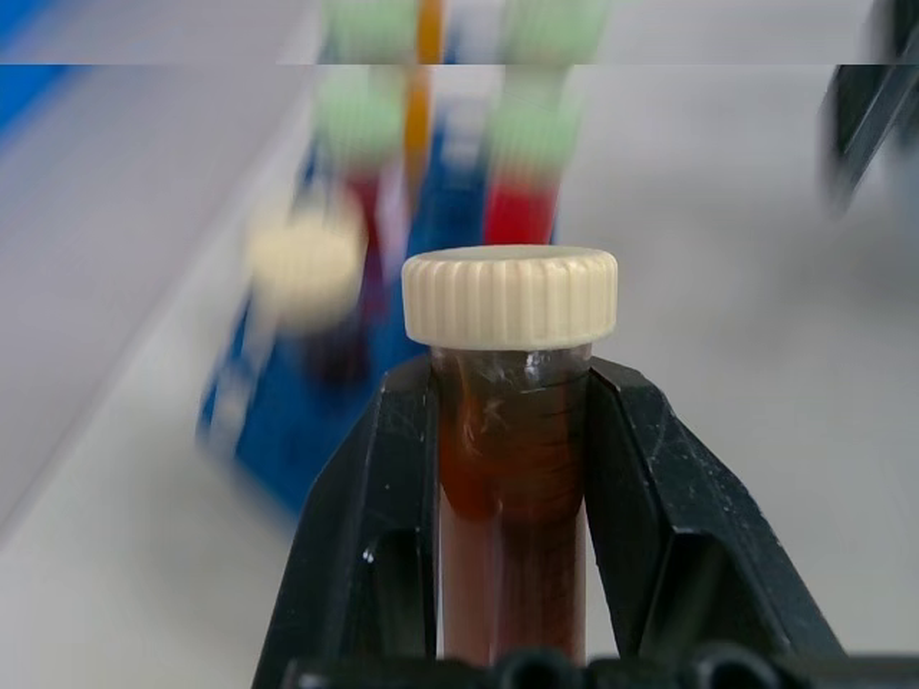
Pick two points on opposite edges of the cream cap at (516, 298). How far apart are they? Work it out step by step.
Real span ≈ 3.2 cm
Opposite edges: (404, 298), (616, 298)
Span in the image = 616 - 404 = 212 px
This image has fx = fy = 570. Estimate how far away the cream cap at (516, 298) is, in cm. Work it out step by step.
Depth = focal length × real span / span in the image = 570 × 3.2 / 212 = 8.6 cm
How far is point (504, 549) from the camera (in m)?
0.09
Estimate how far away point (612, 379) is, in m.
0.08
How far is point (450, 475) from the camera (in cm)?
8.8
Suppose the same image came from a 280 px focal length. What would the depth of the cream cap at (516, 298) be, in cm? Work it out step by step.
Depth = focal length × real span / span in the image = 280 × 3.2 / 212 = 4.2 cm
